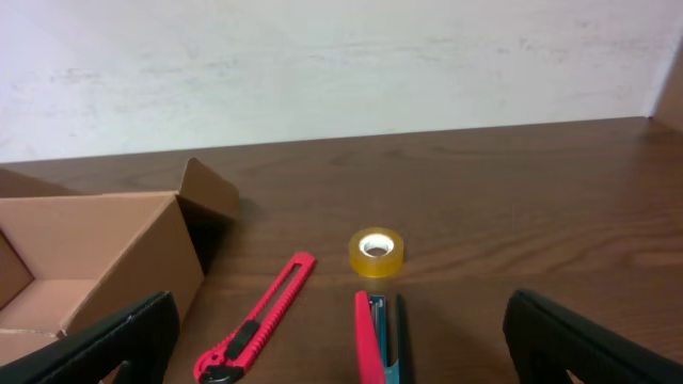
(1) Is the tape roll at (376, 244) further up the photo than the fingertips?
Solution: yes
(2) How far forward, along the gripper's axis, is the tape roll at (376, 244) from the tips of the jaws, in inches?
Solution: 9.1
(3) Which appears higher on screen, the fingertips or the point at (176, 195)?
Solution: the point at (176, 195)
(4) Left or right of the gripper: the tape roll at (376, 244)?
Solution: right
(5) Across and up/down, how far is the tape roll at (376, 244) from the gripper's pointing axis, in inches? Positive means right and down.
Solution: (1.5, 5.0)
